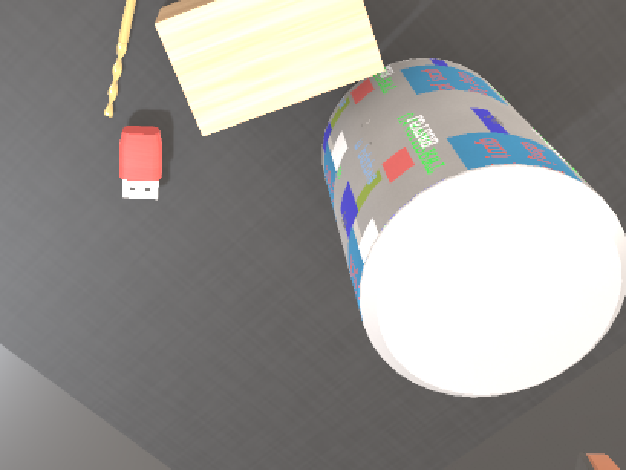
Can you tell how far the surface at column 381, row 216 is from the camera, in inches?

8.4

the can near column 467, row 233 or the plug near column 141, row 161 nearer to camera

can

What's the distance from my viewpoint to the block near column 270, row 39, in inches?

10.4

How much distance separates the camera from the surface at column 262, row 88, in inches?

10.7

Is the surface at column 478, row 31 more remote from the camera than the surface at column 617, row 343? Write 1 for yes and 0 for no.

0

